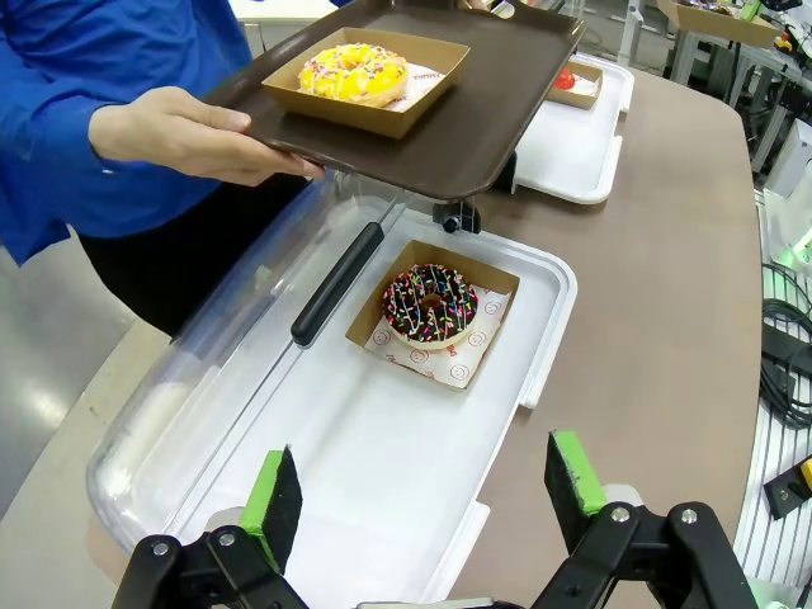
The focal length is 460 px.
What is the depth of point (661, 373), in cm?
43.3
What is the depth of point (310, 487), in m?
0.389
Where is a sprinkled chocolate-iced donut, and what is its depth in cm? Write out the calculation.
Position in the image: (429, 303)
Opposite edges: (402, 274), (459, 339)
Span in pixels = √((459 − 402)² + (339 − 274)²) = 86 px
Real span ≈ 8.9 cm
Distance = focal length × real span ÷ span in pixels = 460 × 8.9 ÷ 86 = 47.6 cm
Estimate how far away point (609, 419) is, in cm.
41.2
